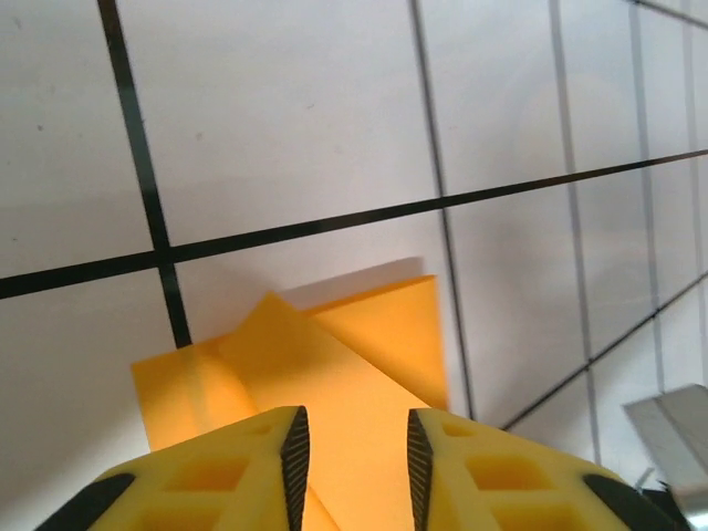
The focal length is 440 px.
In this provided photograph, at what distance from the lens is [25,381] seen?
8.7cm

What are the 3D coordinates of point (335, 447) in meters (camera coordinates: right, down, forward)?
(-0.005, 0.054, 0.130)

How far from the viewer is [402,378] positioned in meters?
0.15

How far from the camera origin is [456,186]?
166 millimetres

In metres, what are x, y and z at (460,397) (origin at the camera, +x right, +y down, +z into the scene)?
(0.042, 0.050, 0.169)

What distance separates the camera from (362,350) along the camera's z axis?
139mm

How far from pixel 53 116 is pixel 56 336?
1.79 inches

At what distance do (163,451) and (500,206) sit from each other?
0.514 ft

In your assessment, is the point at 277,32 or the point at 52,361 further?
the point at 277,32

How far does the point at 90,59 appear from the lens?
0.306 ft

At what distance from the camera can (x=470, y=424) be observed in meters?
0.08

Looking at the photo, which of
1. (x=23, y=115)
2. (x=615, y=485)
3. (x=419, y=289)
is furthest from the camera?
(x=419, y=289)

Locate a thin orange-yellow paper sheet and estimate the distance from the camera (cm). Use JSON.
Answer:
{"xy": [332, 365], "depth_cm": 12.5}

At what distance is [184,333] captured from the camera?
10.6 cm

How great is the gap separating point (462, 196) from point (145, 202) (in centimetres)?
11.4

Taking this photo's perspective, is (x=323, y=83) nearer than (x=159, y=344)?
No

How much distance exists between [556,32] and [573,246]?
0.344ft

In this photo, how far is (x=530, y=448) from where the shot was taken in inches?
2.81
